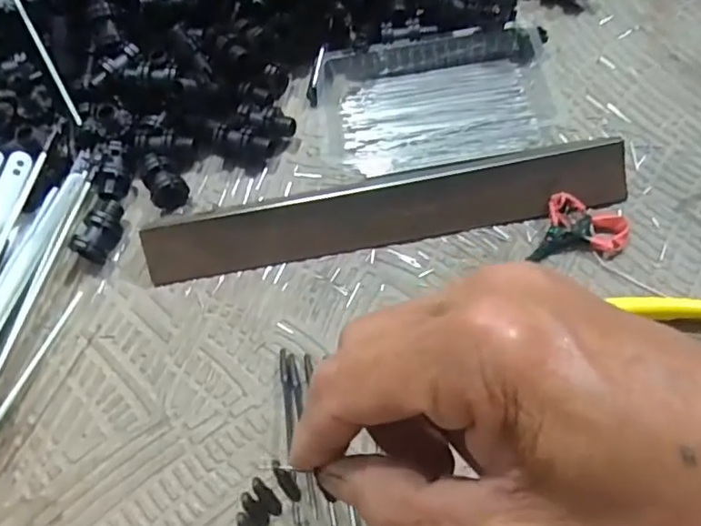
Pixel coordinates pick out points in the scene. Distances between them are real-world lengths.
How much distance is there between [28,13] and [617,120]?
1.320 ft

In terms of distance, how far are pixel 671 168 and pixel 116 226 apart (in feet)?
1.13

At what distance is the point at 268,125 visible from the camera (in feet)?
1.23

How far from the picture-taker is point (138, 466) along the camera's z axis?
0.30 meters

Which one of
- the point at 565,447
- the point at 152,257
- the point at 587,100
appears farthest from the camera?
the point at 587,100

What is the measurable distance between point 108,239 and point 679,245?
33.8 cm

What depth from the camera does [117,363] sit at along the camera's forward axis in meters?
0.33

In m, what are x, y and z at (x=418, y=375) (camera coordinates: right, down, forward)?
(0.014, 0.023, 0.119)

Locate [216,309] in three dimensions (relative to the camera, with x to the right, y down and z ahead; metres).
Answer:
(-0.078, 0.027, 0.335)

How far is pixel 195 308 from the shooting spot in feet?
1.11

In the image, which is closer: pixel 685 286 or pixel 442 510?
pixel 442 510

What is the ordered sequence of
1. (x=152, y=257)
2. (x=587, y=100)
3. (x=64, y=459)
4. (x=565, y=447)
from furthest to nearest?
(x=587, y=100) → (x=152, y=257) → (x=64, y=459) → (x=565, y=447)

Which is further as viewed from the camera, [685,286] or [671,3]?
[671,3]

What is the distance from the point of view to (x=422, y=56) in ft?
1.27

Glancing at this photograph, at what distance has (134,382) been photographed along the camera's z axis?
0.32 meters

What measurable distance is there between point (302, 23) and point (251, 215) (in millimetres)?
154

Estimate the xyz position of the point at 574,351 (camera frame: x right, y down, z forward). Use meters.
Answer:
(0.044, 0.017, 0.113)

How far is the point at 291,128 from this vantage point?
0.38 metres

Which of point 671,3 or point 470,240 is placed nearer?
point 470,240

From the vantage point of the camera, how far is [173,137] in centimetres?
37.9

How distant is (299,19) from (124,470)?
302 mm

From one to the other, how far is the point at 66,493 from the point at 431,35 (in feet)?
1.14

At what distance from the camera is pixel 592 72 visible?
1.277 feet
